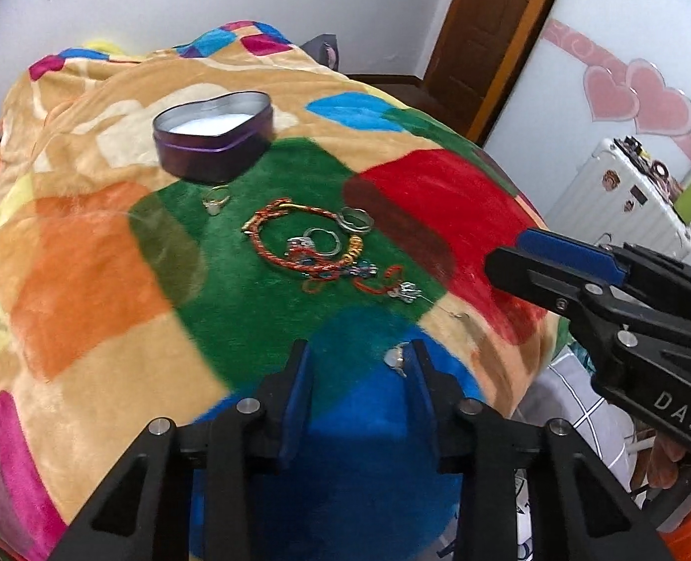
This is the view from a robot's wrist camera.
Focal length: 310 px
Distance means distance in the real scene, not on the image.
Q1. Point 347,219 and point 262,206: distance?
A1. roughly 5.2 cm

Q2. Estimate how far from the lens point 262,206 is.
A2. roughly 17.7 cm

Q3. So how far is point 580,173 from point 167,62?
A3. roughly 88.6 cm

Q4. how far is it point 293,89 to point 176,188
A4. roughly 19.3 cm

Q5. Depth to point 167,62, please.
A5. roughly 27.7 cm

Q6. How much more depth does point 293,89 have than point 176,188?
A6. roughly 10.8 cm

